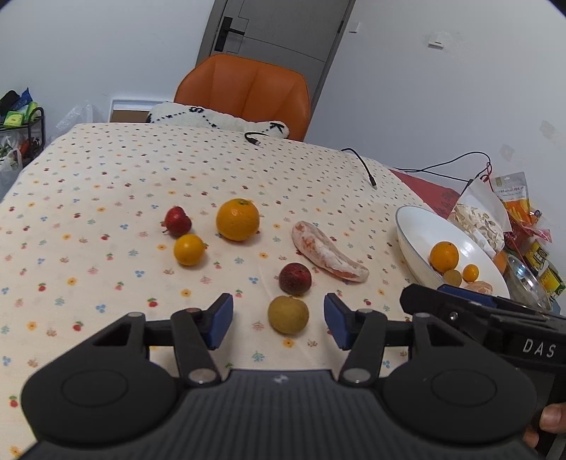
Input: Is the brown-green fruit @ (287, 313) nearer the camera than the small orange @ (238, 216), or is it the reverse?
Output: That's the brown-green fruit.
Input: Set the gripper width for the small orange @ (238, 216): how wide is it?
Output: Around 0.038 m across.
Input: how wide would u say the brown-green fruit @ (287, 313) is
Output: Around 0.028 m, I'd say.
